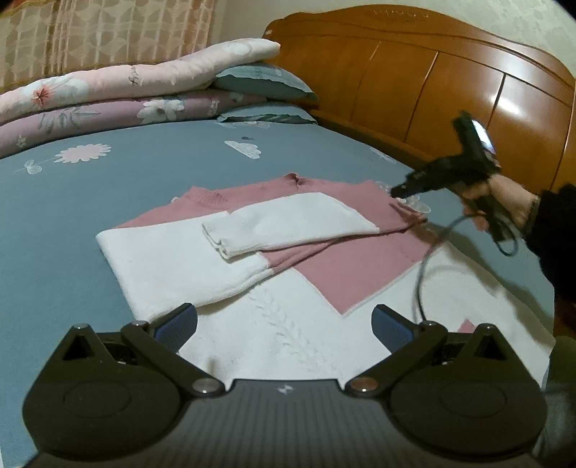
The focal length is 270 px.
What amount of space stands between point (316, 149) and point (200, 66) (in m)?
0.487

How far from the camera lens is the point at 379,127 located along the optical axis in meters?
0.853

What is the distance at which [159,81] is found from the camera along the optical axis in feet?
2.177

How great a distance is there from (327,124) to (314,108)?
0.117 meters

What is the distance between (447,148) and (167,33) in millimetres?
2121

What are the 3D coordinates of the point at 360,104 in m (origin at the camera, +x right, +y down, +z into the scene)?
(0.286, -0.524, 0.888)

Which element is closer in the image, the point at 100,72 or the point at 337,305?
the point at 337,305

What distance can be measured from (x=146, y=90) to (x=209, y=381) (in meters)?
0.892

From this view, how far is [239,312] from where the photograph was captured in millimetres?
220

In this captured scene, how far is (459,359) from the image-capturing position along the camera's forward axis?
0.201ft

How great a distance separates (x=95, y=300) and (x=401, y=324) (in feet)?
0.790

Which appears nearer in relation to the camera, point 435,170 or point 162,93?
point 435,170

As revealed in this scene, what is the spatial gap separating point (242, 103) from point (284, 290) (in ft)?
2.845

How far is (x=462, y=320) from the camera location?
25.7cm

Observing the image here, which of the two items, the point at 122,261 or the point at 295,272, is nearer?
the point at 122,261

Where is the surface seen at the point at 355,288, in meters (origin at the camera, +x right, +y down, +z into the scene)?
(0.074, 0.047, 0.271)

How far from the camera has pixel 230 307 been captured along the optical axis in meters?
0.223

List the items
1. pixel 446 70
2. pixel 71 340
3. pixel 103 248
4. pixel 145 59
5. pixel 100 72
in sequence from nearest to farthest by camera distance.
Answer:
pixel 71 340 → pixel 103 248 → pixel 100 72 → pixel 446 70 → pixel 145 59

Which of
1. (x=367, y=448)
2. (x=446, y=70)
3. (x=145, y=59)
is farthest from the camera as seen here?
(x=145, y=59)

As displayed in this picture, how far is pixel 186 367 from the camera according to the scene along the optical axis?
6.7 centimetres

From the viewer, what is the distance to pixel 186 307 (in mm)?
125

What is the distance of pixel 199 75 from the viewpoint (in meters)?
0.721

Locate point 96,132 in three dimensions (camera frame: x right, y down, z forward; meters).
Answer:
(-0.569, -0.336, 0.612)
